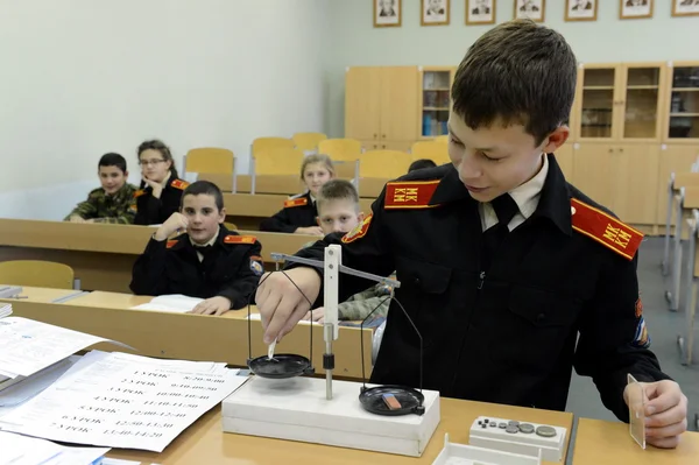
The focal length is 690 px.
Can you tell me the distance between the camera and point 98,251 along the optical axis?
340 centimetres

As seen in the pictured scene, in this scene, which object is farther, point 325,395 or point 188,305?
point 188,305

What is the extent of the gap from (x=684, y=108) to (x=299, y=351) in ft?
24.9

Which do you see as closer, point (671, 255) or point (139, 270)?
point (139, 270)

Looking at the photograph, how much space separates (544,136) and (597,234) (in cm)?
22

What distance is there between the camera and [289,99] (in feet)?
27.6

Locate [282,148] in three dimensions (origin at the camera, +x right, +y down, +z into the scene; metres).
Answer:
(-0.59, -0.74, 6.04)

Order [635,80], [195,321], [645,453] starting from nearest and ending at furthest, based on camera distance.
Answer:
[645,453] → [195,321] → [635,80]

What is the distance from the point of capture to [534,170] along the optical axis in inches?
42.8

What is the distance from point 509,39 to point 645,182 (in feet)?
25.3

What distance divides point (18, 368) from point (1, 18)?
339 cm

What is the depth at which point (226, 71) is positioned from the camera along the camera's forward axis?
22.2 feet

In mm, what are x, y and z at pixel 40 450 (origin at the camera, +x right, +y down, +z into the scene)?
(-422, 297, 936)

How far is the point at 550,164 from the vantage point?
1.13 m

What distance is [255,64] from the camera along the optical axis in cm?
742

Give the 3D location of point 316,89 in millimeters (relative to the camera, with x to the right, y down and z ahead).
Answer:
(-452, -1951, 9328)

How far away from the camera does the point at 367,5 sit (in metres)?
9.34

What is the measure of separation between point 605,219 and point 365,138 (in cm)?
804

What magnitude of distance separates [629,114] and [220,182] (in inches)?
201

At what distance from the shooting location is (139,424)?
1.01 m

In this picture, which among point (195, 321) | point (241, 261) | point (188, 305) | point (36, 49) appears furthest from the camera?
point (36, 49)

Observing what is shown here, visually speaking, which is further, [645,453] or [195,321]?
[195,321]

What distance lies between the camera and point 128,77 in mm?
5082
